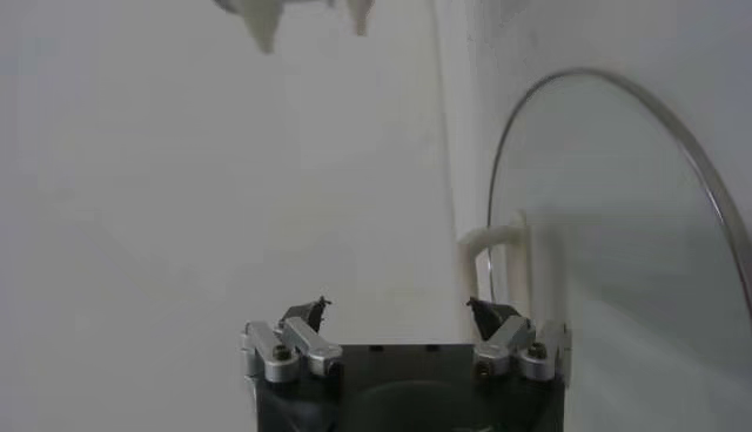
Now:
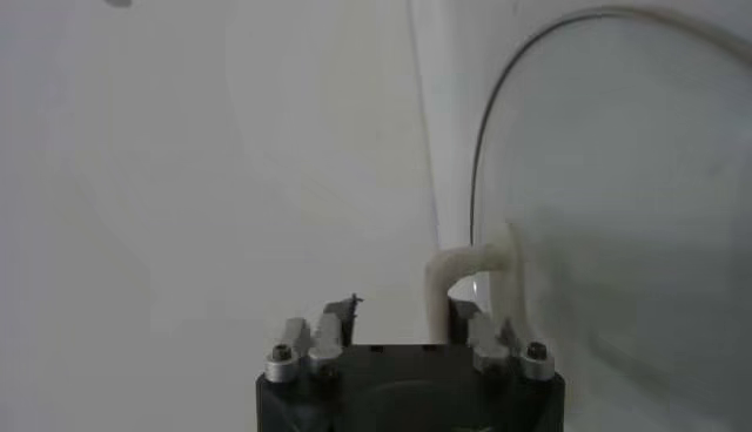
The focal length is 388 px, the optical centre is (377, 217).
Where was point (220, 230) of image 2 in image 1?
[267, 225]
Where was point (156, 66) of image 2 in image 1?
[222, 84]
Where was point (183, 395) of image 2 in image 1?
[228, 368]
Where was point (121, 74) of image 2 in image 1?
[193, 90]
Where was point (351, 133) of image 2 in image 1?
[384, 146]
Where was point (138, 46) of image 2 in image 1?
[208, 67]
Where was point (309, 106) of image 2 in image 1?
[349, 122]
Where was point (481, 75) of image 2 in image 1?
[500, 105]
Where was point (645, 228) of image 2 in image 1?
[609, 211]
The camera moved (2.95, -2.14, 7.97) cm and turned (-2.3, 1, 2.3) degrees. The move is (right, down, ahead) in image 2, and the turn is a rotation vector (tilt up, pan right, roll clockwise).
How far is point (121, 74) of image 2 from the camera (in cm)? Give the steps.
Same point in image 1: (193, 90)
Lens distortion: small
With the camera's turn undone = (193, 90) rotated by (2.3, -1, -2.3) degrees = (177, 79)
Shift in x = 177 - 121 = 56 px
Pixels from centre = 177 - 377 = -200 px
Depth = (focal length * move right - pixels from centre * move ahead) / shift = (388 * 2.95 - (-200) * 7.97) / 56 = (1144.6 - (-1594)) / 56 = 2738.6 / 56 = 48.9 cm
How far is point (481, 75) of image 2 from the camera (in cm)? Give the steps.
Same point in image 1: (500, 105)
Lens distortion: small
With the camera's turn undone = (500, 105) rotated by (2.3, -1, -2.3) degrees = (489, 84)
Shift in y = 84 - 75 = 9 px, too small to triangulate
Depth by eye ≈ 28.1 cm
